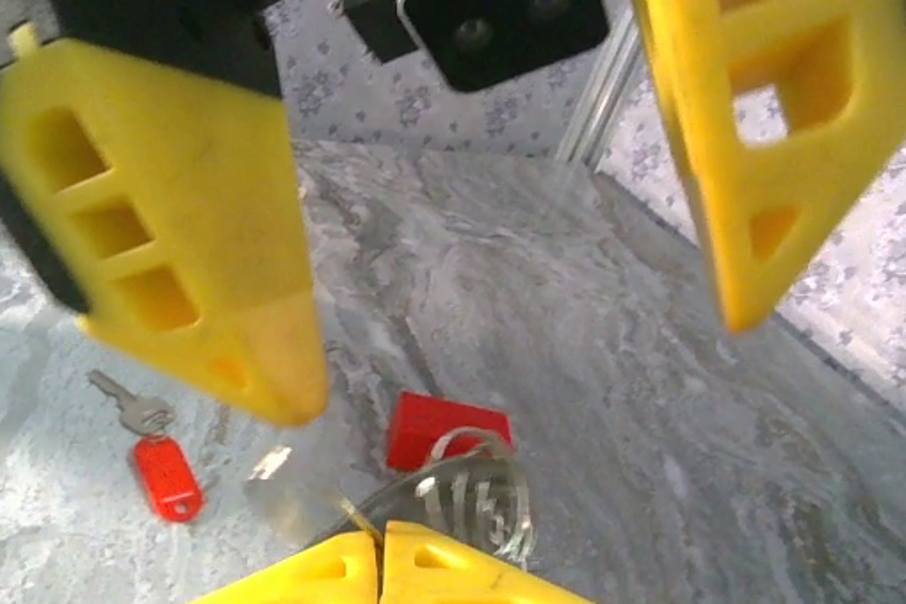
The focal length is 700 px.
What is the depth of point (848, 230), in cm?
59.4
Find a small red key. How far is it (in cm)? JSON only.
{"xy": [164, 471], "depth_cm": 31.7}
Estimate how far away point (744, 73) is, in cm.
7.1
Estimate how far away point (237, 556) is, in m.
0.30
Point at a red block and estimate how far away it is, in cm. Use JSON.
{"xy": [422, 417], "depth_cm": 35.5}
